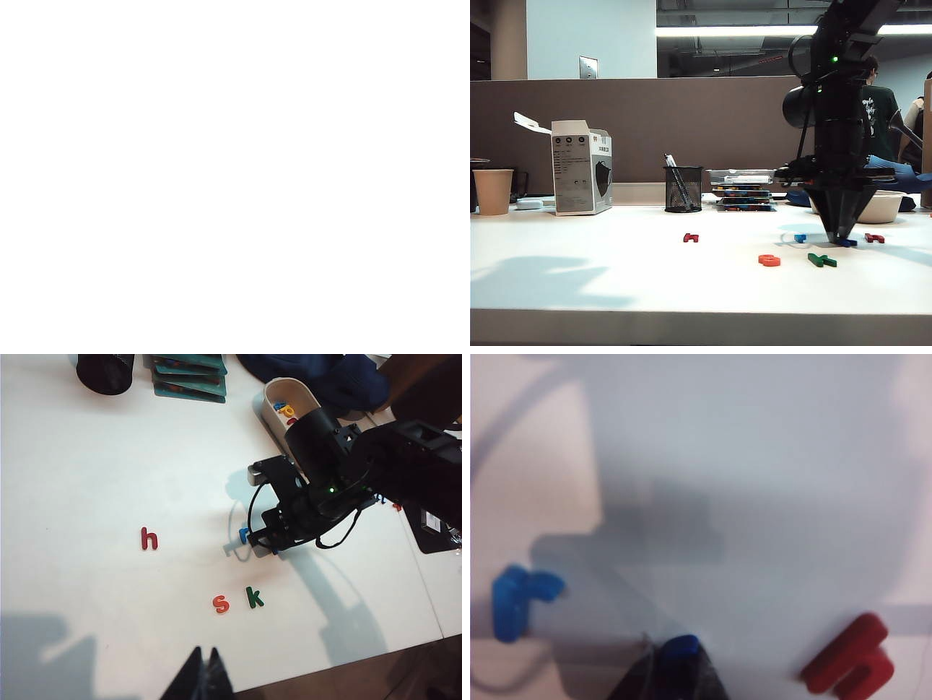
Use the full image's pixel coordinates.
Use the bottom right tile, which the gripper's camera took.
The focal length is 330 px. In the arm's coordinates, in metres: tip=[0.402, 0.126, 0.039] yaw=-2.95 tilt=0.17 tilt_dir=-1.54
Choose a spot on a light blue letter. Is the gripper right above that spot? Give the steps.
Light blue letter: at (517, 596)
Where the gripper would land: (674, 653)
Offset right in the image ≈ -0.039 m
Offset up in the image ≈ 0.022 m
Image right, in the arm's axes = (cos(yaw), sin(yaw)) = (cos(-2.95), sin(-2.95)) = (-0.982, -0.190)
Image up, in the arm's axes = (-sin(yaw), cos(yaw)) = (0.190, -0.982)
Move = offset right × image right + offset up × image up = -0.039 × (-0.982, -0.190) + 0.022 × (0.190, -0.982) = (0.042, -0.014) m
Goal = tip + move = (0.402, 0.126) + (0.042, -0.014) = (0.444, 0.112) m
Length of the move = √(0.042² + (-0.014)²) = 0.044 m
Lined up (within 0.02 m)? 0.044 ≥ 0.02, so no
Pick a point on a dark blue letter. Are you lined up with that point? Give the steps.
Dark blue letter: at (680, 646)
Where the gripper would land: (674, 653)
Offset right in the image ≈ 0.002 m
Offset up in the image ≈ 0.003 m
Image right, in the arm's axes = (cos(yaw), sin(yaw)) = (cos(-2.95), sin(-2.95)) = (-0.982, -0.190)
Image up, in the arm's axes = (-sin(yaw), cos(yaw)) = (0.190, -0.982)
Move = offset right × image right + offset up × image up = 0.002 × (-0.982, -0.190) + 0.003 × (0.190, -0.982) = (-0.001, -0.003) m
Goal = tip + move = (0.402, 0.126) + (-0.001, -0.003) = (0.401, 0.123) m
Length of the move = √((-0.001)² + (-0.003)²) = 0.003 m
Lined up (within 0.02 m)? 0.003 < 0.02, so yes
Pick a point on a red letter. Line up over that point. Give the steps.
Red letter: at (849, 660)
Where the gripper would land: (674, 653)
Offset right in the image ≈ 0.051 m
Offset up in the image ≈ -0.002 m
Image right, in the arm's axes = (cos(yaw), sin(yaw)) = (cos(-2.95), sin(-2.95)) = (-0.982, -0.190)
Image up, in the arm's axes = (-sin(yaw), cos(yaw)) = (0.190, -0.982)
Move = offset right × image right + offset up × image up = 0.051 × (-0.982, -0.190) + (-0.002) × (0.190, -0.982) = (-0.050, -0.008) m
Goal = tip + move = (0.402, 0.126) + (-0.050, -0.008) = (0.352, 0.118) m
Length of the move = √((-0.050)² + (-0.008)²) = 0.051 m
Lined up to begin with (within 0.02 m)? 0.051 ≥ 0.02, so no
